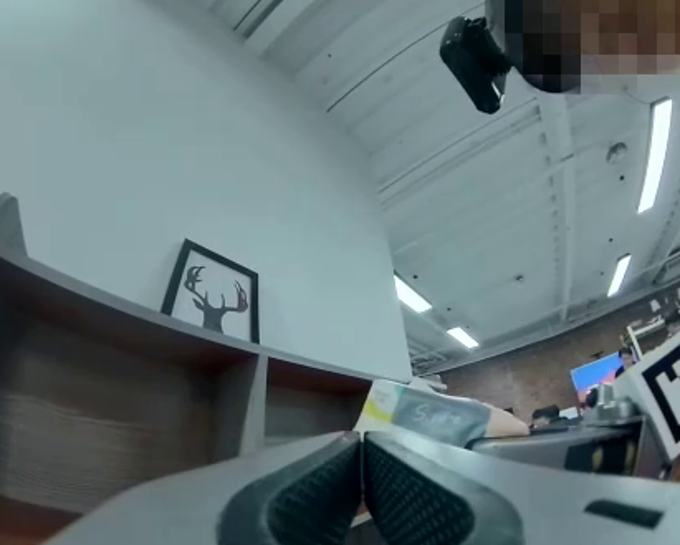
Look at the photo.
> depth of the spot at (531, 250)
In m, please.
The spot at (531, 250) sits about 2.55 m away.
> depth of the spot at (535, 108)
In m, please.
The spot at (535, 108) sits about 1.34 m away.
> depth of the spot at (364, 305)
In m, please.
The spot at (364, 305) sits about 0.76 m away.
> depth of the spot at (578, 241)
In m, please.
The spot at (578, 241) sits about 2.32 m away.
